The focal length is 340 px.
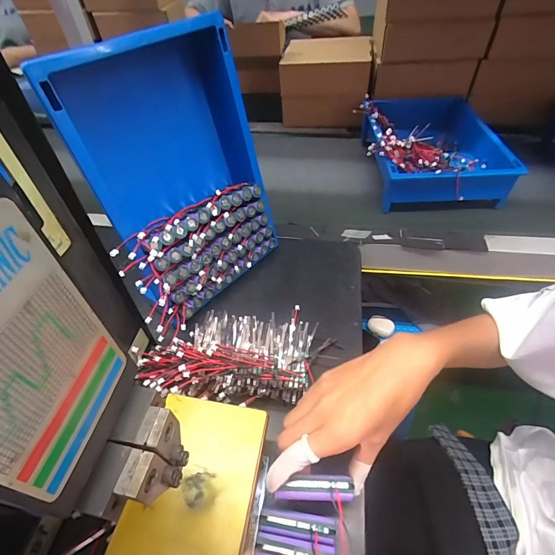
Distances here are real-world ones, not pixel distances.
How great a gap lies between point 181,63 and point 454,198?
478 mm

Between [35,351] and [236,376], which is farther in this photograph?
[236,376]

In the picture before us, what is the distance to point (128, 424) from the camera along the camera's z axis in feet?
0.58

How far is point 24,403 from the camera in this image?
0.11 meters

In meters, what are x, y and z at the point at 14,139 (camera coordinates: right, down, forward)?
(-0.181, -0.095, 0.232)

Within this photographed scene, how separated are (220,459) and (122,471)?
0.13 metres

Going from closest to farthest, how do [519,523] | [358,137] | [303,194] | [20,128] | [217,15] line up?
[20,128]
[217,15]
[519,523]
[303,194]
[358,137]

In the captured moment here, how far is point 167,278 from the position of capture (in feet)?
1.33

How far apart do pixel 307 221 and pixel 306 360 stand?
304mm

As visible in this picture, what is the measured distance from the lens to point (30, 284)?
11.1 centimetres

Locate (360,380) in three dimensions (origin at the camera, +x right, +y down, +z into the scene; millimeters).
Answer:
(68, 85, 277)

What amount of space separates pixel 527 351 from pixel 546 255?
295mm

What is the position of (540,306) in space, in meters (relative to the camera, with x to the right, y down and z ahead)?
(0.280, 0.030, 0.359)

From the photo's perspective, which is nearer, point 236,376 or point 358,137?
point 236,376

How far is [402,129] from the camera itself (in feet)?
2.52

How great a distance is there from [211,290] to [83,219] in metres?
0.20

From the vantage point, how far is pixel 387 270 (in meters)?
0.60

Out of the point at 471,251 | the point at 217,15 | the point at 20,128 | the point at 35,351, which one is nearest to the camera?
the point at 35,351

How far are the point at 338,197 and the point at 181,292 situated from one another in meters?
0.39

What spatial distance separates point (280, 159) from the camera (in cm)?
78.6

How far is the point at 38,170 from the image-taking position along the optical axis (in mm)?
249

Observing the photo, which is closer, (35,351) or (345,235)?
(35,351)

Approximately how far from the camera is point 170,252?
0.40 m
